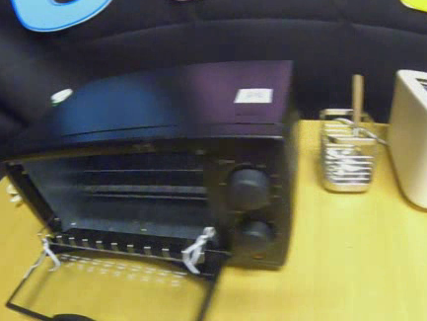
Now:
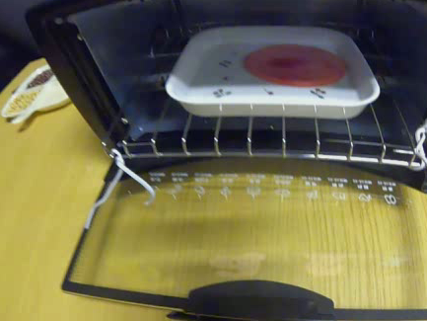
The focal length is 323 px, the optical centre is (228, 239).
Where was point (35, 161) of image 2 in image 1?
[18, 230]
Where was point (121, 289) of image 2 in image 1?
[30, 310]
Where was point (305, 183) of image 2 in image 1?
[151, 266]
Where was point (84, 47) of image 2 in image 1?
[28, 178]
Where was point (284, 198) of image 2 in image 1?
[134, 274]
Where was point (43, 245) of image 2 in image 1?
[9, 284]
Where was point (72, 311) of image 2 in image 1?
out of view
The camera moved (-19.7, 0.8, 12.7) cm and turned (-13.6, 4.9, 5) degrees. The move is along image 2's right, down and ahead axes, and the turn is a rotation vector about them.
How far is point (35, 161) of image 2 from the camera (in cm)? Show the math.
Match in image 1: (18, 230)
Lens distortion: too large to triangulate
Depth ≈ 31.6 cm
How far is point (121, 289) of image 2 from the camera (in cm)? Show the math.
Match in image 1: (30, 310)
Lens distortion: too large to triangulate
Depth ≈ 23.4 cm
